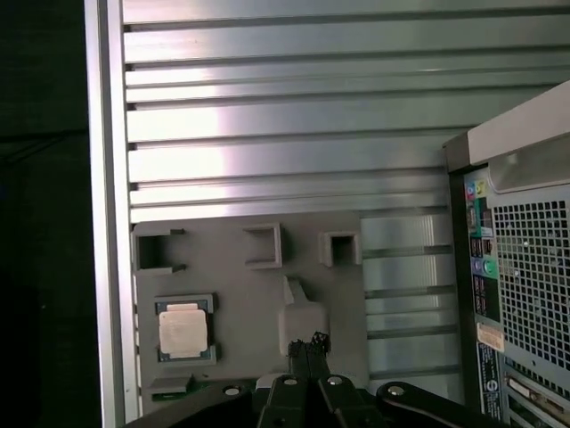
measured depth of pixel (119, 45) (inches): 13.7
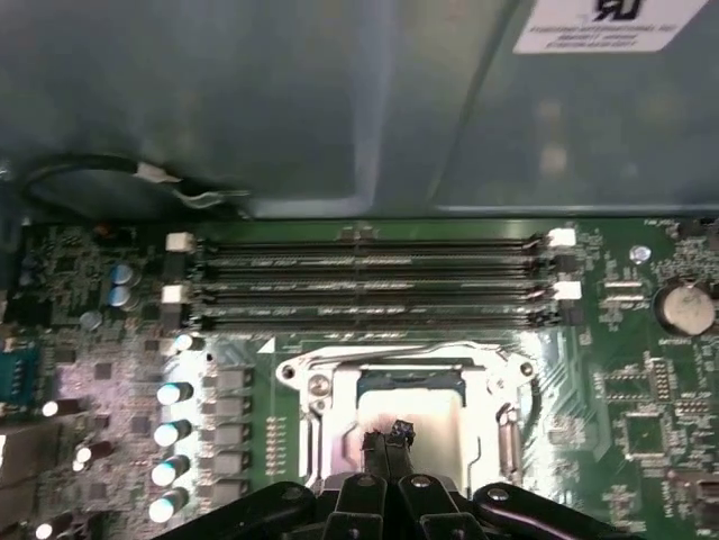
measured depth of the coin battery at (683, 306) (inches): 7.0
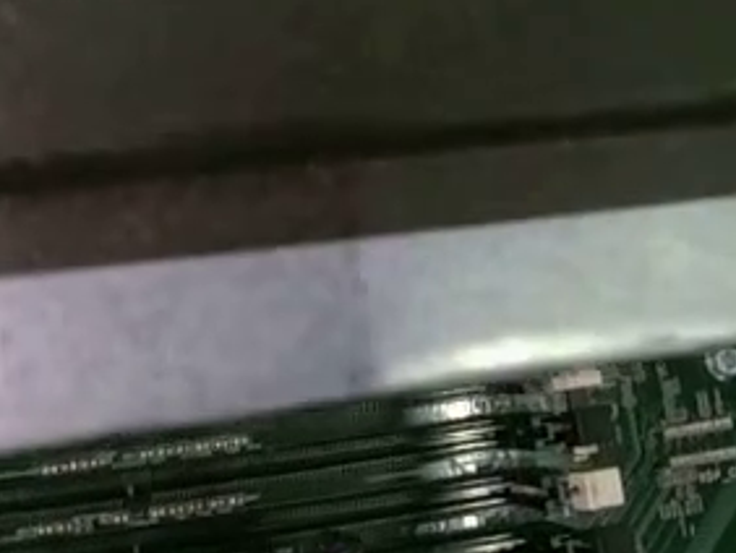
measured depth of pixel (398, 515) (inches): 7.7
